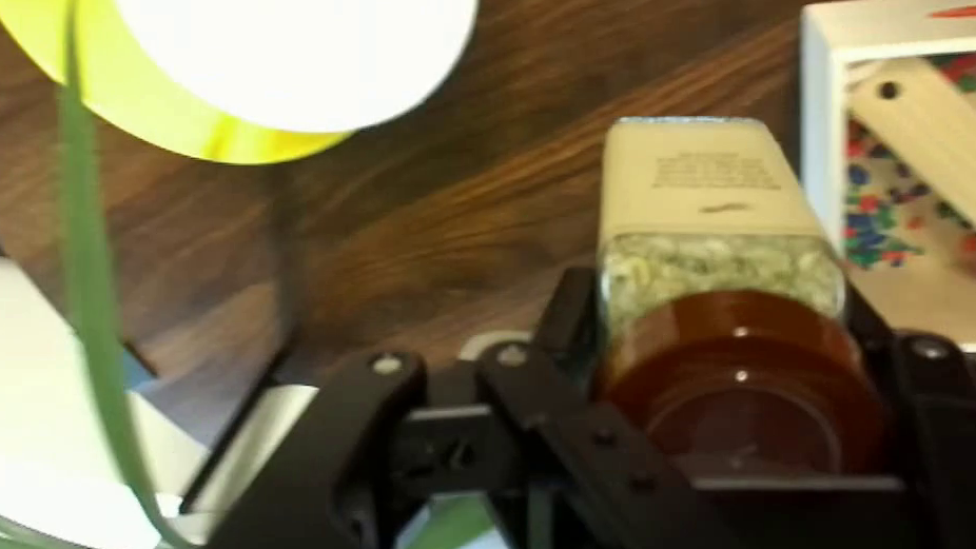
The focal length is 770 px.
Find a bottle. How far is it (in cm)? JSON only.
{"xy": [735, 376], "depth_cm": 11.3}
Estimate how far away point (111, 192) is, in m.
0.418
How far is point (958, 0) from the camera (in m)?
0.297
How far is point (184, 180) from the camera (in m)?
0.407
